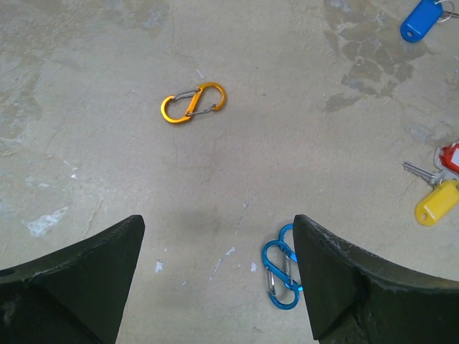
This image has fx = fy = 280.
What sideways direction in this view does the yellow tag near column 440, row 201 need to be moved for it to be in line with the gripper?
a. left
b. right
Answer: a
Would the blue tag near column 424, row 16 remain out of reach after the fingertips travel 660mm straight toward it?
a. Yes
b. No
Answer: b
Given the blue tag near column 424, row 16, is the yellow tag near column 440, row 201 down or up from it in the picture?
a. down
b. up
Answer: a
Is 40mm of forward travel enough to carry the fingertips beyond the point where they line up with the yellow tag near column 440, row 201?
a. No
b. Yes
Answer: a
